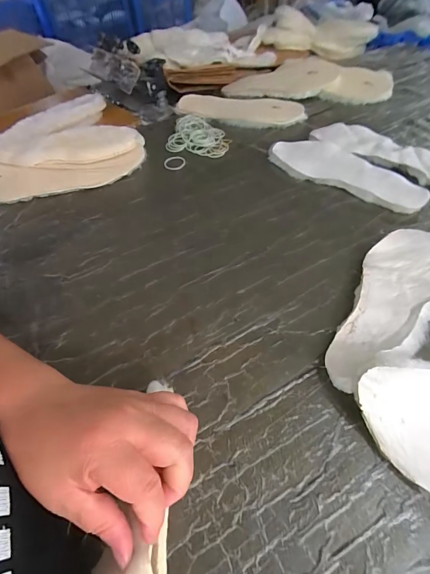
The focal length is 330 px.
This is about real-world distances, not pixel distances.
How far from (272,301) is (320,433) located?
162 millimetres

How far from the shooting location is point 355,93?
2.428ft

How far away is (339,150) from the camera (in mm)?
613

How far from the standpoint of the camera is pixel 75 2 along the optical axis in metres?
2.03

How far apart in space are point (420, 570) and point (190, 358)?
0.26 m

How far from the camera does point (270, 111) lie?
716 millimetres

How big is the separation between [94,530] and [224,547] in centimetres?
12.6

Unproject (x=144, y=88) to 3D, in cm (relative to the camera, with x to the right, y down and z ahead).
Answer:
(-17.0, -48.0, 78.7)

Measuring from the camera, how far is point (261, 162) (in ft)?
2.06

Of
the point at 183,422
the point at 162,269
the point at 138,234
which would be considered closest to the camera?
the point at 183,422

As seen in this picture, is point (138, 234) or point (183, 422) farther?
point (138, 234)

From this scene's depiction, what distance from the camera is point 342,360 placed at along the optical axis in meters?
0.35

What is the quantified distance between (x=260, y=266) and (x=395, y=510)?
29.7cm

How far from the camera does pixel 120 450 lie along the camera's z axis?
0.641ft

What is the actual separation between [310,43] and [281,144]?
0.53 meters

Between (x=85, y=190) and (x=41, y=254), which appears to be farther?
(x=85, y=190)

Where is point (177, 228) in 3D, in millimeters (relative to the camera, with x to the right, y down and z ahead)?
(-61, -94, 527)

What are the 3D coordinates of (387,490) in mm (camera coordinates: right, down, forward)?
(150, 177, 297)

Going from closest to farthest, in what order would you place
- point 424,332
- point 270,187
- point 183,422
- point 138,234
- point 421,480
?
point 183,422, point 421,480, point 424,332, point 138,234, point 270,187

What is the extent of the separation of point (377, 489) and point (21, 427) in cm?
29.2

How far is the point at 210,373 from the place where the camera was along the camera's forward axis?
14.64 inches

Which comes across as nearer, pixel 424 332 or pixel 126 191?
pixel 424 332

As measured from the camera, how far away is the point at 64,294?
0.45 meters
